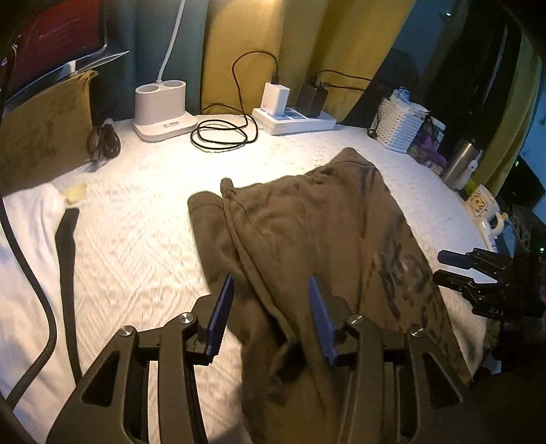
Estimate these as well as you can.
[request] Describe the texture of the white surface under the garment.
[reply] quilted, with small raised bumps
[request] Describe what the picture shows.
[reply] A brown garment lies spread on a white textured surface with black robot grippers around it, and chargers, cables and a basket sit near the curtains at the back.
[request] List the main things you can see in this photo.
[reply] garment, white textured surface, chargers, cables, basket, mug, curtains, black grippers
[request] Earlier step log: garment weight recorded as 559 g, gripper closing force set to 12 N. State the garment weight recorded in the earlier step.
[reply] The recorded garment weight was 559 g.
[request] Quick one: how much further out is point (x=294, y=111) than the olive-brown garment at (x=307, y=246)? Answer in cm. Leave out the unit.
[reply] 21.4
